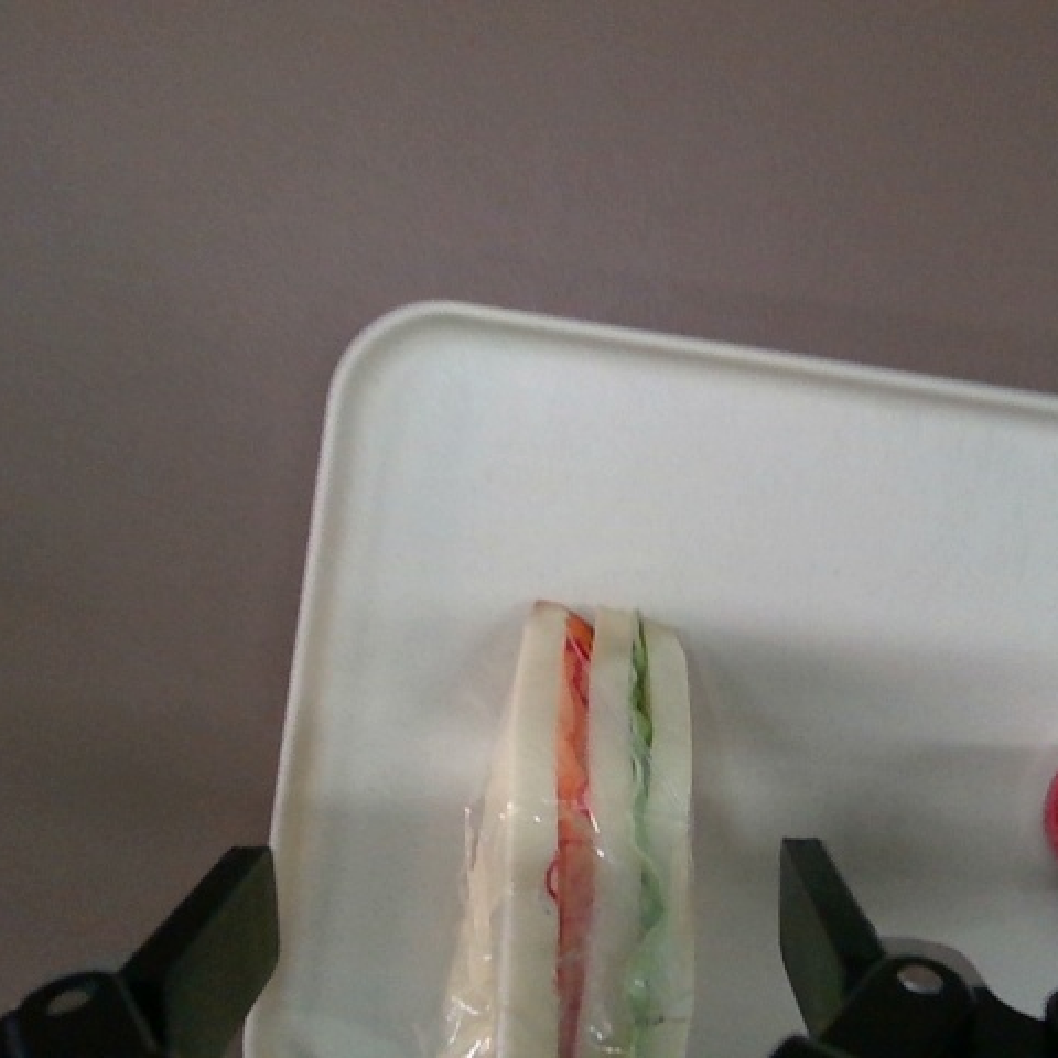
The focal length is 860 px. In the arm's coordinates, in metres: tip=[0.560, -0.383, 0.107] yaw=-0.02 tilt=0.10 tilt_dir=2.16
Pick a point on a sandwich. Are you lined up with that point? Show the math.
Sandwich: at (585, 862)
Spot straight below the gripper: (544, 745)
Offset right in the image ≈ 0.010 m
Offset up in the image ≈ -0.022 m
Image right, in the arm's axes = (cos(yaw), sin(yaw)) = (cos(-0.02), sin(-0.02)) = (1.000, -0.020)
Image up, in the arm's axes = (-sin(yaw), cos(yaw)) = (0.020, 1.000)
Move = offset right × image right + offset up × image up = 0.010 × (1.000, -0.020) + (-0.022) × (0.020, 1.000) = (0.010, -0.022) m
New position = tip + move = (0.560, -0.383) + (0.010, -0.022) = (0.570, -0.405) m
Distance to move = √(0.010² + (-0.022)²) = 0.024 m
Lined up (within 0.02 m)? 0.024 ≥ 0.02, so no
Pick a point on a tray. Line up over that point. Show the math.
Tray: at (867, 554)
Spot straight below the gripper: (544, 745)
Offset right in the image ≈ 0.091 m
Offset up in the image ≈ 0.041 m
Image right, in the arm's axes = (cos(yaw), sin(yaw)) = (cos(-0.02), sin(-0.02)) = (1.000, -0.020)
Image up, in the arm's axes = (-sin(yaw), cos(yaw)) = (0.020, 1.000)
Move = offset right × image right + offset up × image up = 0.091 × (1.000, -0.020) + 0.041 × (0.020, 1.000) = (0.092, 0.039) m
New position = tip + move = (0.560, -0.383) + (0.092, 0.039) = (0.652, -0.344) m
Distance to move = √(0.092² + 0.039²) = 0.100 m
Lined up already (within 0.02 m)? 0.100 ≥ 0.02, so no
